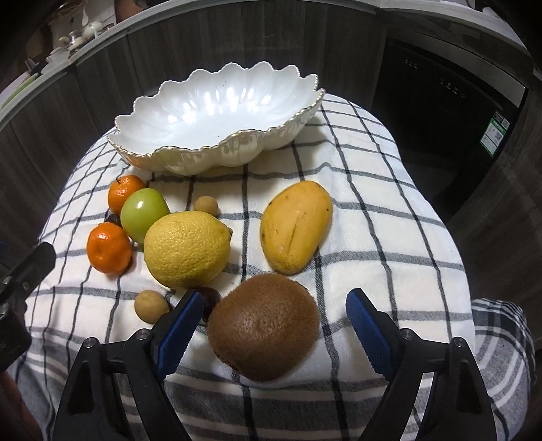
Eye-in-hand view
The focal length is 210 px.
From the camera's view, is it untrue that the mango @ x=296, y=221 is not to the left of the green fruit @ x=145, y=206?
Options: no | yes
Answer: no
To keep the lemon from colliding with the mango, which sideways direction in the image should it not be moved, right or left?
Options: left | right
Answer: right
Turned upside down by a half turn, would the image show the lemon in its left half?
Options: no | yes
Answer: no
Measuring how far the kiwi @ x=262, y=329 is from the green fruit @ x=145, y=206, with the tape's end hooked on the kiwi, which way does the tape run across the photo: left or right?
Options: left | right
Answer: left
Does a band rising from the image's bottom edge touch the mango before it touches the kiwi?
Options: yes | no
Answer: no
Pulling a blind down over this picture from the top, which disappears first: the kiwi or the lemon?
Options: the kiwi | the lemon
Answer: the lemon
